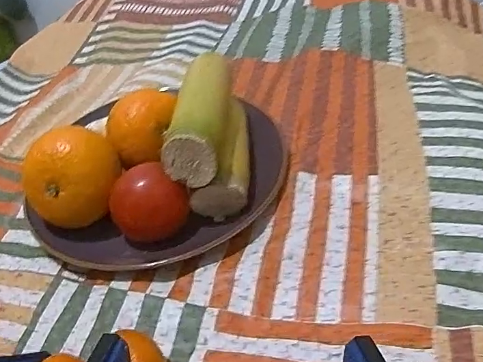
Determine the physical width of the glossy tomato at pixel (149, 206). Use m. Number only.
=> 0.047
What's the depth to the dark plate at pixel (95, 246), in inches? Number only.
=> 10.3
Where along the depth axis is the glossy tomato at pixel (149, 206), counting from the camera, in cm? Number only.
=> 23.7
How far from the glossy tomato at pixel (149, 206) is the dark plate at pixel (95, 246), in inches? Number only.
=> 2.1
